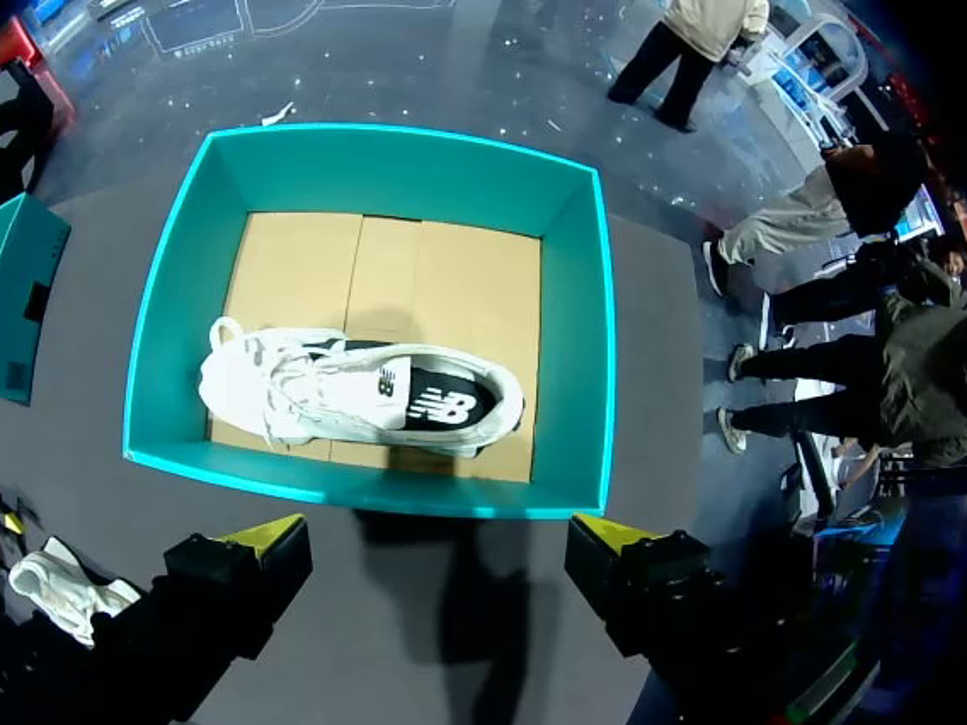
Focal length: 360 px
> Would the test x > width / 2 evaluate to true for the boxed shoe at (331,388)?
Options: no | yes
no
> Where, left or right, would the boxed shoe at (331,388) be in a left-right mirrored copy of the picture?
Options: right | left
right
